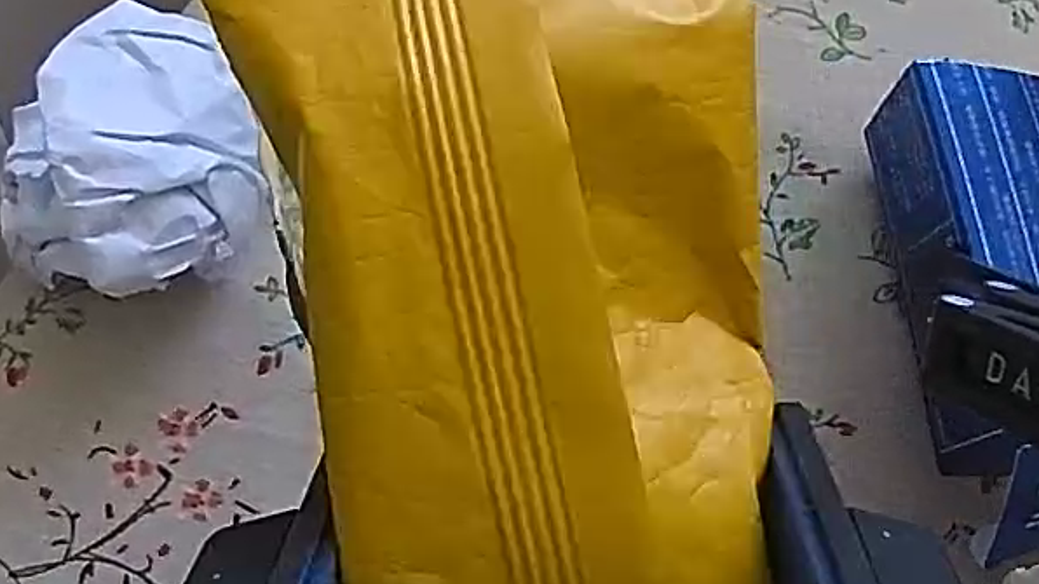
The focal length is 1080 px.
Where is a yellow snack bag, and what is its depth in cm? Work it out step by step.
Pixel: (495, 61)
Endpoints: (317, 360), (760, 305)
Size in pixels = √((760 − 317)² + (360 − 305)²) = 446 px
Real size ≈ 4.6 cm
Distance from the camera = focal length × real size ÷ size in pixels = 1080 × 4.6 ÷ 446 = 11.1 cm
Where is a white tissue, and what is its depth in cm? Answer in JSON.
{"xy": [128, 178], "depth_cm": 22.0}
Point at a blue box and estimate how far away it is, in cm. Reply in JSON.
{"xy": [980, 162], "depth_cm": 27.3}
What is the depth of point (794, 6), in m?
0.355
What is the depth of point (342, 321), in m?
0.099
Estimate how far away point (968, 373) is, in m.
0.204
